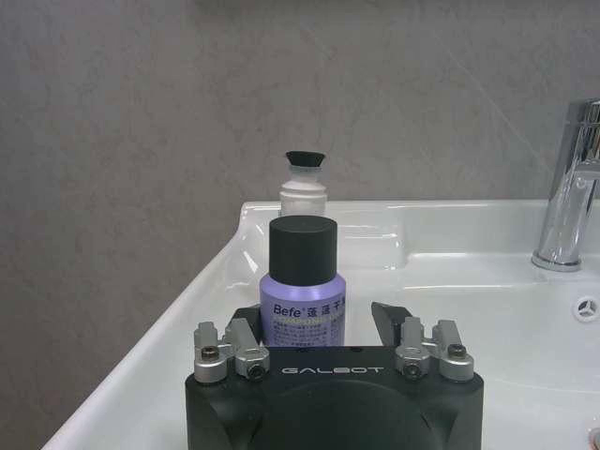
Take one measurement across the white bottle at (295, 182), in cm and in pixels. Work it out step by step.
Physical span: about 3.1 cm
Edges: (282, 183), (319, 182)
Apparent span = sqrt((319 - 282)^2 + (183 - 182)^2) = 37 px
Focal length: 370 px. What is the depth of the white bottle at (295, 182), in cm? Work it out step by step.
Distance = focal length * physical span / apparent span = 370 * 3.1 / 37 = 31.0 cm
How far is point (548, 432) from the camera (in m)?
0.353
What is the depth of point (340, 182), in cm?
50.2
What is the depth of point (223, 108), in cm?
48.9
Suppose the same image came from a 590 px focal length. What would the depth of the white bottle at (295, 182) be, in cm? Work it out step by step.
Distance = focal length * physical span / apparent span = 590 * 3.1 / 37 = 49.4 cm
